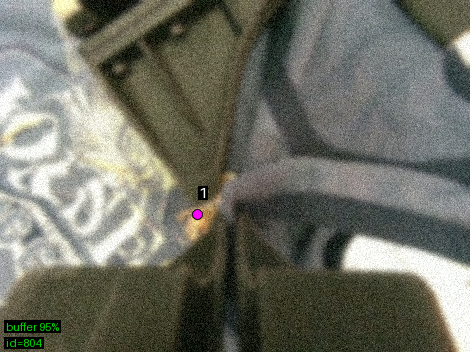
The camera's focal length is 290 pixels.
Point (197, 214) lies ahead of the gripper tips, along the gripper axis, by 5 mm.
